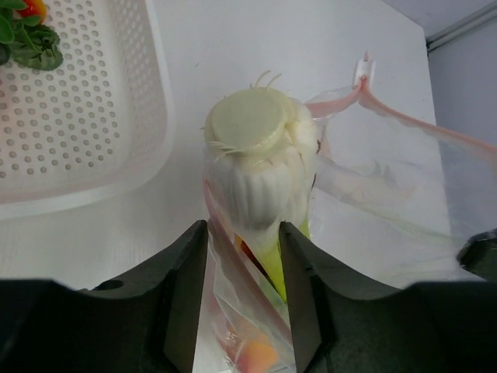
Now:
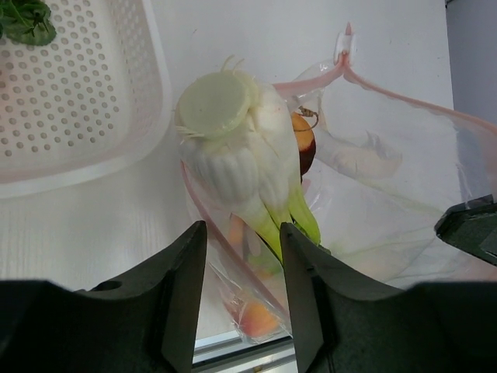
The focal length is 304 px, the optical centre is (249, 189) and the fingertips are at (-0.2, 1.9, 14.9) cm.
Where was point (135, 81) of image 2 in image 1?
[138, 108]
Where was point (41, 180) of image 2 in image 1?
[38, 202]
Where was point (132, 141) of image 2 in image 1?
[131, 166]
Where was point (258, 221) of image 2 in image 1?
[267, 248]
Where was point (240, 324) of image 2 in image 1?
[236, 363]
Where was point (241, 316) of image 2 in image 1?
[238, 355]
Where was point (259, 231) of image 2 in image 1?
[263, 260]
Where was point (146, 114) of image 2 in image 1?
[147, 141]
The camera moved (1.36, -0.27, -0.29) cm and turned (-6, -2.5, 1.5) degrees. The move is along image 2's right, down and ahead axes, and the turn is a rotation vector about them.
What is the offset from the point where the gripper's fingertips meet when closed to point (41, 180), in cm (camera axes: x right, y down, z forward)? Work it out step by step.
Same point in image 1: (38, 202)
Lens distortion: small
Corrected for the turn = (38, 202) rotated by (6, 2.5, -1.5) degrees = (57, 175)
Parallax in x = 57 − 41 = 16 px
Pixels from centre = 57 − 249 = -192 px
Depth = (focal length × move right − pixels from centre × move ahead) ÷ parallax = (304 × 1.36 − (-192) × (-0.29)) ÷ 16 = (413.44 − 55.68) ÷ 16 = 357.76 ÷ 16 = 22.4 cm
Right of the camera ≈ -15.6 cm
Down from the camera ≈ -0.6 cm
From the fingertips = (right, down, depth) − fingertips = (-15.6, -0.6, 22.4) − (-0.2, 1.9, 14.9) = (-15.4, -2.5, 7.5) cm
Is that point where the fingertips would close? no
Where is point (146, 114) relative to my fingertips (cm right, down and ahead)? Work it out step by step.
Same point in image 1: (147, 141)
Lens distortion: small
Corrected for the turn = (147, 141) rotated by (6, 2.5, -1.5) degrees = (158, 111)
Parallax in x = 158 − 146 = 12 px
Pixels from centre = 158 − 249 = -91 px
Depth = (focal length × move right − pixels from centre × move ahead) ÷ parallax = (304 × 1.36 − (-91) × (-0.29)) ÷ 12 = (413.44 − 26.39) ÷ 12 = 387.05 ÷ 12 = 32.3 cm
Right of the camera = (x − centre x) × depth ÷ focal length = (146 − 249) × 32.3 ÷ 304 = -10.9 cm
Down from the camera = (y − centre y) × depth ÷ focal length = (114 − 189) × 32.3 ÷ 304 = -8.0 cm
From the fingertips = (right, down, depth) − fingertips = (-10.9, -8.0, 32.3) − (-0.2, 1.9, 14.9) = (-10.7, -9.9, 17.4) cm
Is that point where the fingertips would close? no
